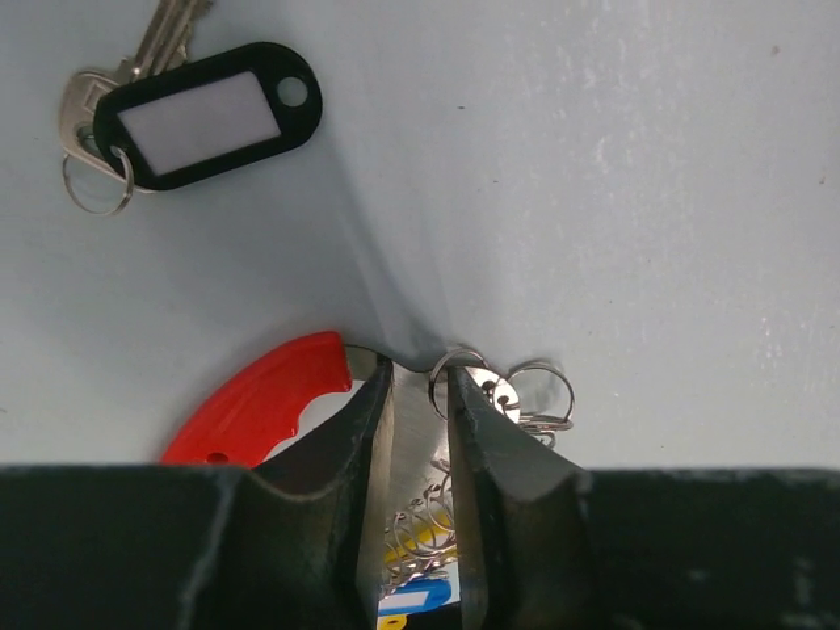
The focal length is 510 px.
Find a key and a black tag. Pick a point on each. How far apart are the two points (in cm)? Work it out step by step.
Key: at (162, 51), depth ≈ 10.2 cm
Black tag: at (223, 112), depth ≈ 10.8 cm
Offset across the image ≈ 1.4 cm
Depth offset = 10.8 - 10.2 = 0.6 cm
Total distance = sqrt(offset across the image^2 + depth offset^2) = sqrt(1.4^2 + 0.6^2) = 1.5 cm
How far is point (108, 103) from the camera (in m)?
0.104
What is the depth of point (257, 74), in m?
0.105
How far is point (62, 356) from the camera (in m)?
0.140
